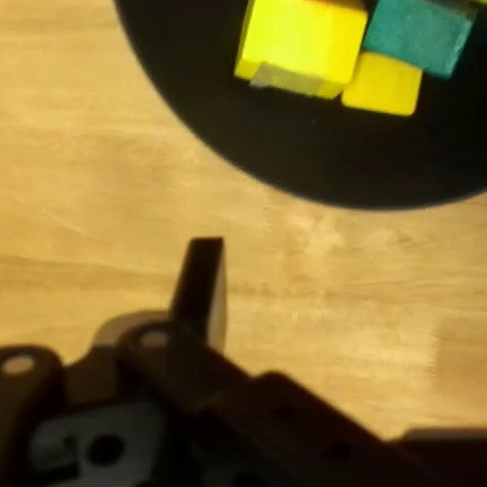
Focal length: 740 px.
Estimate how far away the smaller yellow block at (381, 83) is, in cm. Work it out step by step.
True span ≈ 2.5 cm
Edges: (353, 78), (418, 91)
Apparent span = √((418 - 353)² + (91 - 78)²) = 66 px
Distance from the camera = focal length × true span / apparent span = 740 × 2.5 / 66 = 28.0 cm
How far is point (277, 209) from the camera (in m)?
0.350
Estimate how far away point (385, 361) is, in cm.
37.9
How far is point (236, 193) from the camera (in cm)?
35.2
